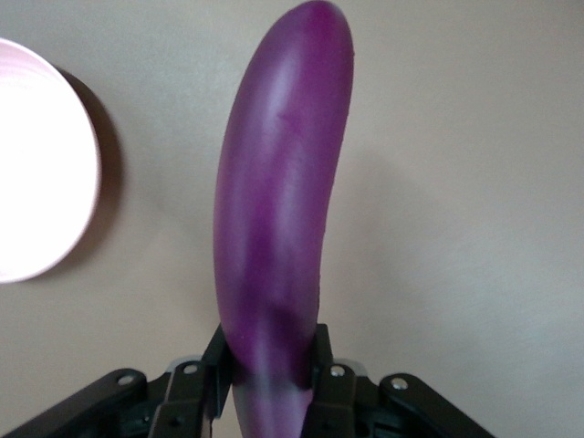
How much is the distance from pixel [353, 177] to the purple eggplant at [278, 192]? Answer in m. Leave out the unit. 0.172
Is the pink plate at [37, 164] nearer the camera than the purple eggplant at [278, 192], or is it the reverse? purple eggplant
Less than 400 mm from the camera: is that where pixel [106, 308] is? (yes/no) yes
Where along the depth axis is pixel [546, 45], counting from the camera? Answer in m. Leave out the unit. 0.255
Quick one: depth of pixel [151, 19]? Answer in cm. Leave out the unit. 28.4
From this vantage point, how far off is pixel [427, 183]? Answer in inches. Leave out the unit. 10.7
